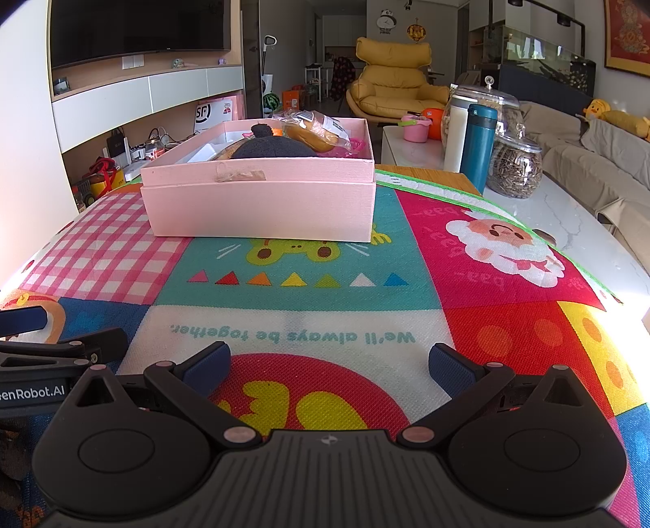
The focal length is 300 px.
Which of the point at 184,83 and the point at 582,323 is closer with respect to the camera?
the point at 582,323

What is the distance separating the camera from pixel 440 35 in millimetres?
3938

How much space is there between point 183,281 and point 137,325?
0.160ft

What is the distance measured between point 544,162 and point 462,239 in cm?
177.0

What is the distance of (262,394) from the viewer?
13.4cm

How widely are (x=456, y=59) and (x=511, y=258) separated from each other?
5848mm

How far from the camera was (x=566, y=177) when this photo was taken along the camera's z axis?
119.4 cm

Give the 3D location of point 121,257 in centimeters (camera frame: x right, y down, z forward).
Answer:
(-18.3, -1.4, 22.2)

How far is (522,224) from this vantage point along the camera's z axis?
289mm

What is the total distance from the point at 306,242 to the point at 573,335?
212 millimetres

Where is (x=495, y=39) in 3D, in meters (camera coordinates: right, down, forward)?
(1.296, -1.834, 1.560)

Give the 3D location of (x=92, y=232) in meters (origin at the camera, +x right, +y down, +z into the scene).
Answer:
(-0.255, -0.044, 0.251)

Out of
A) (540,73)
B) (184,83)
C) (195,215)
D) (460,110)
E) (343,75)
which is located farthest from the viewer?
(343,75)

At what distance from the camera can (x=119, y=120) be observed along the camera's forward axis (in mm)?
924

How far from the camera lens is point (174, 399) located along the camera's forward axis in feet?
0.215

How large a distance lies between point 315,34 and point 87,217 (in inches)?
253.43

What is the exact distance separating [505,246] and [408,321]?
5.35 inches

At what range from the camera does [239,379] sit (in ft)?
0.462

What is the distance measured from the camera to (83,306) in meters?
0.174

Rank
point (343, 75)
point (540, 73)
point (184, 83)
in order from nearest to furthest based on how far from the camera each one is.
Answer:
point (184, 83) < point (540, 73) < point (343, 75)

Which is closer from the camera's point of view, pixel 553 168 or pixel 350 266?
pixel 350 266

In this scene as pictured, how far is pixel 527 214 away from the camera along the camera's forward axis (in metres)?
0.578

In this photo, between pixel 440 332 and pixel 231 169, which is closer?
pixel 440 332
